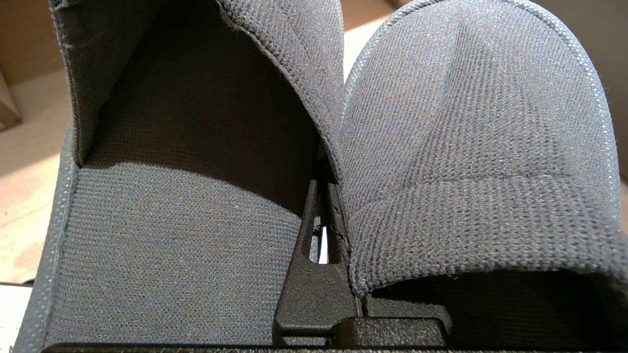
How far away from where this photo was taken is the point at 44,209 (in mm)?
676

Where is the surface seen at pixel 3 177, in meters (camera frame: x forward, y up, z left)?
(0.696, -0.001, 0.694)

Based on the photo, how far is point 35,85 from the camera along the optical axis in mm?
809

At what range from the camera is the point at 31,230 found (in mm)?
654

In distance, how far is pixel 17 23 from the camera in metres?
0.890

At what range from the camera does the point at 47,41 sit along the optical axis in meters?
0.874

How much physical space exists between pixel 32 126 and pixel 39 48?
10.32 inches

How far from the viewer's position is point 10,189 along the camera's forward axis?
688mm

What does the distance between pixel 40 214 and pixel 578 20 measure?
4.444 feet

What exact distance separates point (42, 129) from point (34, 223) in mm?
243

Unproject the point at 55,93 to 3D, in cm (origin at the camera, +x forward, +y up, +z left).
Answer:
(80.5, 21.6, 67.0)

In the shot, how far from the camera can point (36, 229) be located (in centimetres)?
65.7

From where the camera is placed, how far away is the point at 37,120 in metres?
0.767

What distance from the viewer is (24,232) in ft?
2.139

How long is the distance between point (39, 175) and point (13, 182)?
50 mm

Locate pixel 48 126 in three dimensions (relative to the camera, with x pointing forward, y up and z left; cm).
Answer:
(76.2, 12.3, 65.2)
